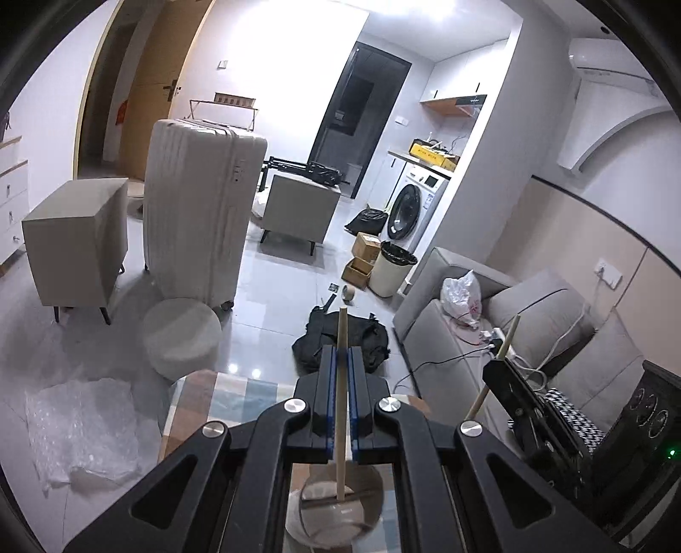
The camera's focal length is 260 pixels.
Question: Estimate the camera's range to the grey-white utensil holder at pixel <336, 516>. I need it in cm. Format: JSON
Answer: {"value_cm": 24.2}

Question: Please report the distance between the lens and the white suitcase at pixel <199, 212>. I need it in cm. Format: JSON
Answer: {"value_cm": 68.9}

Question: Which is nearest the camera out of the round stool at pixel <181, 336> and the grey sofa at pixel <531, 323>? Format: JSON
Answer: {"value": "round stool"}

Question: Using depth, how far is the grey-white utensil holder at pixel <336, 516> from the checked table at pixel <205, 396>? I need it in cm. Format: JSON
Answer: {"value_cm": 32.0}

